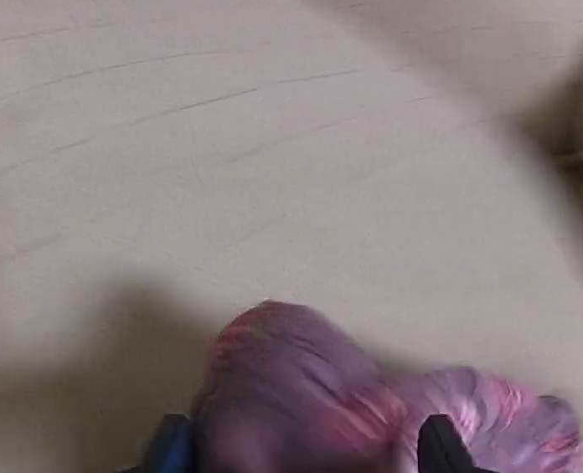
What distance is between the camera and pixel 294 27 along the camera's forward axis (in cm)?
36.0

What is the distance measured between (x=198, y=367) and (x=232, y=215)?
0.079m

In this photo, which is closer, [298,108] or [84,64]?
[84,64]

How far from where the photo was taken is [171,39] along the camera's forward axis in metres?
0.289

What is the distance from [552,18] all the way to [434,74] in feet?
0.406

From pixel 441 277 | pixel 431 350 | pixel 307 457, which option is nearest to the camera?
pixel 307 457

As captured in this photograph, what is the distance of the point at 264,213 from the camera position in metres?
0.261

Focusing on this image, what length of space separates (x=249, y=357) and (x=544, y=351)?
10.87 inches

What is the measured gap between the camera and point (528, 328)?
34.1 cm

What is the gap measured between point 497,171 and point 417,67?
113 mm

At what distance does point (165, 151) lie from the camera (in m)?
0.247

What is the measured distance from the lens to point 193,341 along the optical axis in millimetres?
207

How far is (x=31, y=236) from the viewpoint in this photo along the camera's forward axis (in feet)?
0.625

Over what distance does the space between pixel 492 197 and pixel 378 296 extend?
18.1 cm

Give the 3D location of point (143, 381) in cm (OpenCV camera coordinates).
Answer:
(-5.8, 5.5, 18.8)

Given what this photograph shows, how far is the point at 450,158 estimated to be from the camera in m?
0.391

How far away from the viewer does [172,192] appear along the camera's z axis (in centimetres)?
23.7

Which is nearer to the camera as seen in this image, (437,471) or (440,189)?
(437,471)

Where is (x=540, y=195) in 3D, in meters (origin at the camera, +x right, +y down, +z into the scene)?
(0.234, -0.043, 0.447)

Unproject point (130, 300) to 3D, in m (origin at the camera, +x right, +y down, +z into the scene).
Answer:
(-0.066, 0.025, 0.202)

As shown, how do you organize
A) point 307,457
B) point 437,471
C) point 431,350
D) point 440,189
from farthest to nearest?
point 440,189
point 431,350
point 307,457
point 437,471

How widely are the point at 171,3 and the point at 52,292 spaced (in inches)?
8.20

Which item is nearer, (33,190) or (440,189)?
(33,190)
